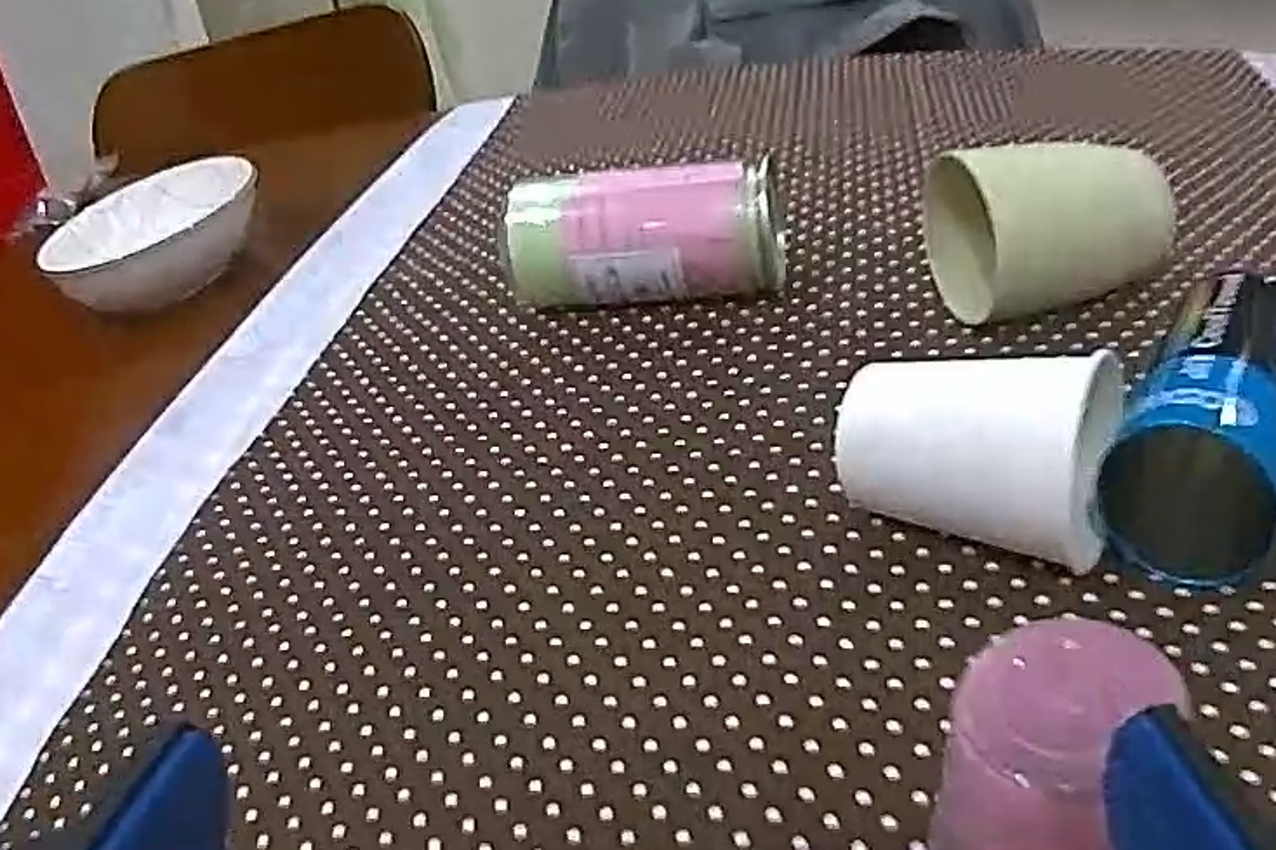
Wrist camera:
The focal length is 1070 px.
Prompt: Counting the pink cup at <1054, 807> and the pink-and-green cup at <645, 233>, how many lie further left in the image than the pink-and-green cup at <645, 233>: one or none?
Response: None

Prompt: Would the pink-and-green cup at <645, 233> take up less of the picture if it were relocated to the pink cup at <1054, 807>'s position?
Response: No

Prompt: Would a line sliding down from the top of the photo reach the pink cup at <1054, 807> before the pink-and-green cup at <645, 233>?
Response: No

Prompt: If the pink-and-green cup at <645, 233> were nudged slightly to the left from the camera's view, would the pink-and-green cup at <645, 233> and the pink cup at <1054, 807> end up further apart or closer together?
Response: Further apart

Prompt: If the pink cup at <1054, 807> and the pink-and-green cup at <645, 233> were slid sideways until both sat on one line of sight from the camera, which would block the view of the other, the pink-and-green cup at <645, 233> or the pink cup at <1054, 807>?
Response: The pink cup

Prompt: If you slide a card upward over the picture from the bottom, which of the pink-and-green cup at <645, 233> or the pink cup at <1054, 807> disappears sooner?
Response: The pink cup

